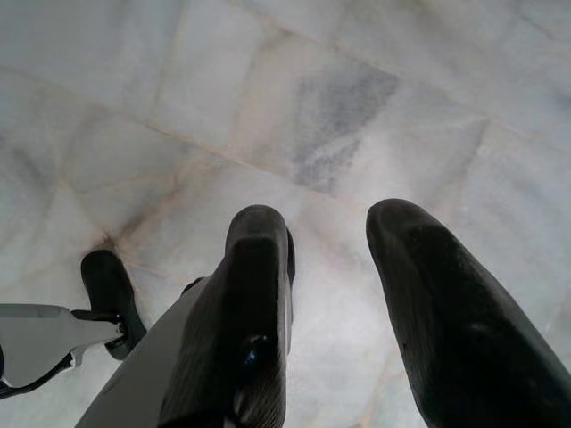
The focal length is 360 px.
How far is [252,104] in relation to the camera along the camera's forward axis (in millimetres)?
633

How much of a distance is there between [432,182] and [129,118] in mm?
557

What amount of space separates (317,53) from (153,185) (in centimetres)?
37.6

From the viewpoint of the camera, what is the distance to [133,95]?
0.639 m

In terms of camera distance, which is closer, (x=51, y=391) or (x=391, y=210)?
(x=391, y=210)

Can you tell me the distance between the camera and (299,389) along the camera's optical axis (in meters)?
0.636

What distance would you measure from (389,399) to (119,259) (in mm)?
550

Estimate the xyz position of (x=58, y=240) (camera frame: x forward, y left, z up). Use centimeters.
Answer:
(63.2, 40.5, -5.8)

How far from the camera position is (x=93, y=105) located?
63.9 cm

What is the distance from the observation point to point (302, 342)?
63.5 cm

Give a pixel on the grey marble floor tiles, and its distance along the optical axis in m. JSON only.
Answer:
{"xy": [339, 108], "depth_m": 0.634}

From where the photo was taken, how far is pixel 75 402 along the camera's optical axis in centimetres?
63.8

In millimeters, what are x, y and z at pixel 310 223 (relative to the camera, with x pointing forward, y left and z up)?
(634, -45, -27)

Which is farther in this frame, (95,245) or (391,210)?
(95,245)

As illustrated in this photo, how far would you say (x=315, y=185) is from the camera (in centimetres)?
63.4

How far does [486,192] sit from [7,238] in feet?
2.847

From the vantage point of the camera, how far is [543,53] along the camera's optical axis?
0.642 metres

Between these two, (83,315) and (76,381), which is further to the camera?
(76,381)
